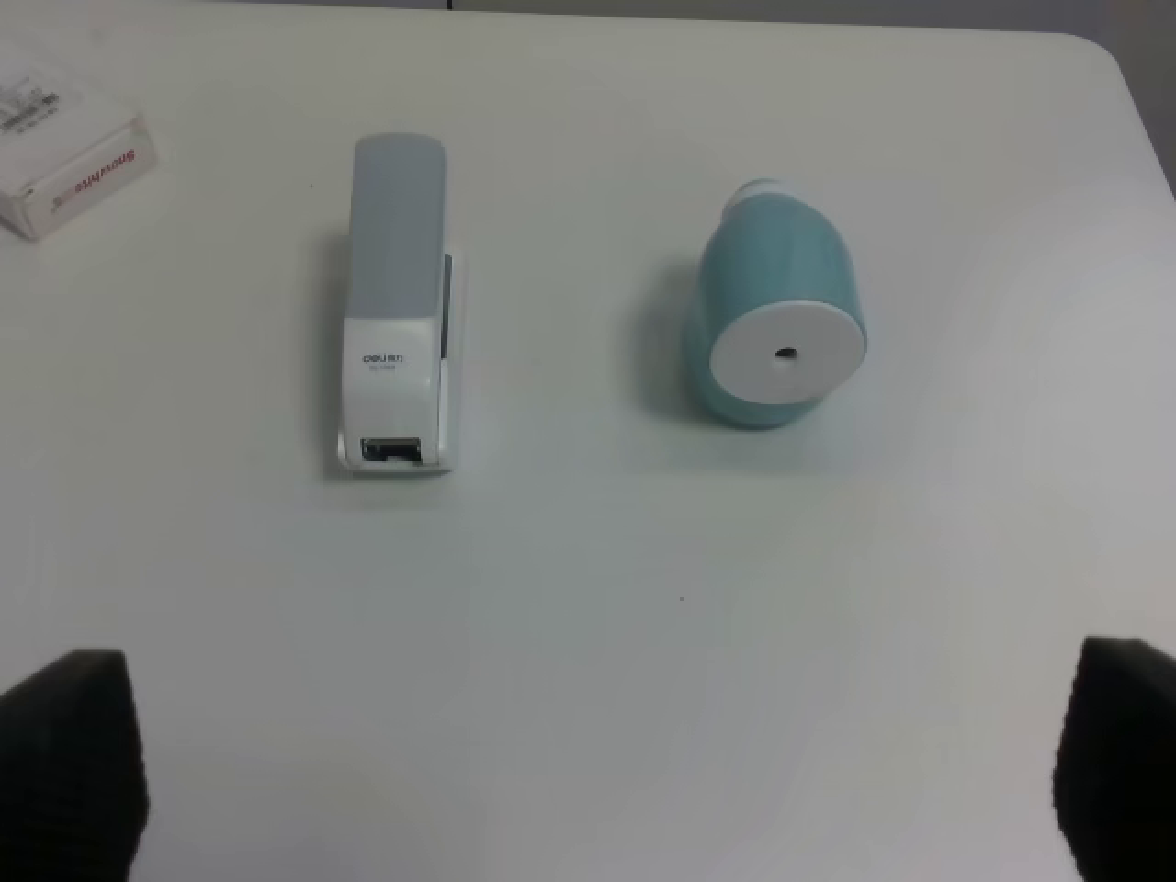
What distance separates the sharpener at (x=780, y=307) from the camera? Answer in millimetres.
400

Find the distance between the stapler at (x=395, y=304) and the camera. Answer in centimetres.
43.1

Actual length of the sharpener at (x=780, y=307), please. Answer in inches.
3.9

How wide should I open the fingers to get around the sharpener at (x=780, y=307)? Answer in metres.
0.068

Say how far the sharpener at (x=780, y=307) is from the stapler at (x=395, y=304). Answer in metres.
0.147

